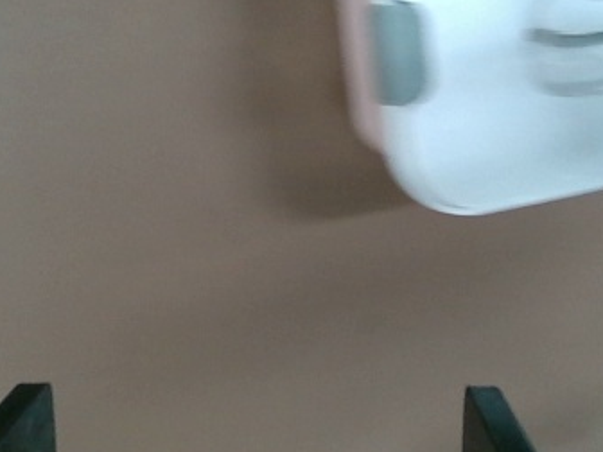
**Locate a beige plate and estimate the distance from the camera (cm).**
No beige plate visible

**What's the camera's distance to the point at (480, 165), in cm?**
47.7

**Is the gap between the camera and the box seen at (478, 135) smaller than 20 centimetres? Reply YES or NO.**
NO

**Could you estimate how far the point at (349, 397) is from the camera, in cm?**
67.1

